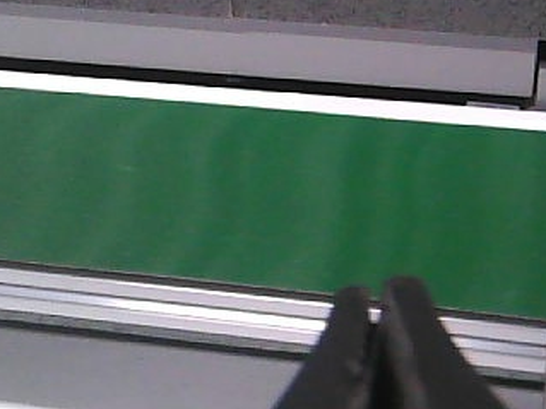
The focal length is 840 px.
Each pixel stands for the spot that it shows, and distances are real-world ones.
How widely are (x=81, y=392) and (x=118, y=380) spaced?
0.016 metres

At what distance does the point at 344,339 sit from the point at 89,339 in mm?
326

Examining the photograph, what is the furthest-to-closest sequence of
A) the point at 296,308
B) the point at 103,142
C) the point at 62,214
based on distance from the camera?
the point at 103,142, the point at 62,214, the point at 296,308

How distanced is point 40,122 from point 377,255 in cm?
20.3

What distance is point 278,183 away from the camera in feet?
1.249

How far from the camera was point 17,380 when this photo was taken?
388mm

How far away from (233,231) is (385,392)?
10.29 inches

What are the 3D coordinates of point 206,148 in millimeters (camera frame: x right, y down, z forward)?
(-32, -27, 413)

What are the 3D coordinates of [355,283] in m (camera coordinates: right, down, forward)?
(0.031, 0.030, 0.325)

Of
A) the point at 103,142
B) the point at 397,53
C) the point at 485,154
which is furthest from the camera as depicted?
the point at 397,53

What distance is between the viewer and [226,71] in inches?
25.21

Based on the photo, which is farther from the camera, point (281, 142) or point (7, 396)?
point (281, 142)

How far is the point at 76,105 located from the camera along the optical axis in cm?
45.9

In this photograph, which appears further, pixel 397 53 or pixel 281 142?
pixel 397 53

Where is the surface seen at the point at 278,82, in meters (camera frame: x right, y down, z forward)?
(0.003, -0.092, 0.637)

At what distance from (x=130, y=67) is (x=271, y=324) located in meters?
0.390

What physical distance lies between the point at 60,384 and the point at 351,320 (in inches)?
12.05

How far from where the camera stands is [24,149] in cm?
41.9

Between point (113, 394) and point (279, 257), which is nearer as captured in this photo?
point (279, 257)

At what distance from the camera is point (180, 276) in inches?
12.85

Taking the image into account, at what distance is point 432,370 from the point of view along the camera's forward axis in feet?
0.291

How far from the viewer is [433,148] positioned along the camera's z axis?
0.403 metres

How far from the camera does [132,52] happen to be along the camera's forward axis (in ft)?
2.141
